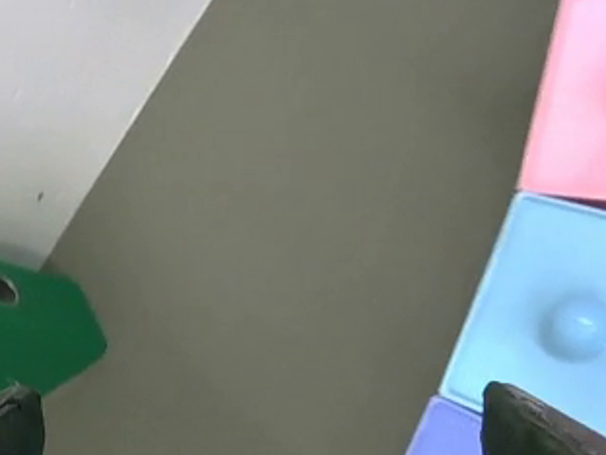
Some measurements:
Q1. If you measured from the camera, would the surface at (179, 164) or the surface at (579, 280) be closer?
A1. the surface at (579, 280)

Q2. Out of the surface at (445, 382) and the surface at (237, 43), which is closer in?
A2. the surface at (445, 382)

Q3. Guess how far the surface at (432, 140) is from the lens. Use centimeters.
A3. 47.0 cm

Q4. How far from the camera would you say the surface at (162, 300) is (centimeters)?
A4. 54.1 cm

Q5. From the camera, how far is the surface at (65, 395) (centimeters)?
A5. 56.5 cm

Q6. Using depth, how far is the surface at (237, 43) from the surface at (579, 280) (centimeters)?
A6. 38.2 cm

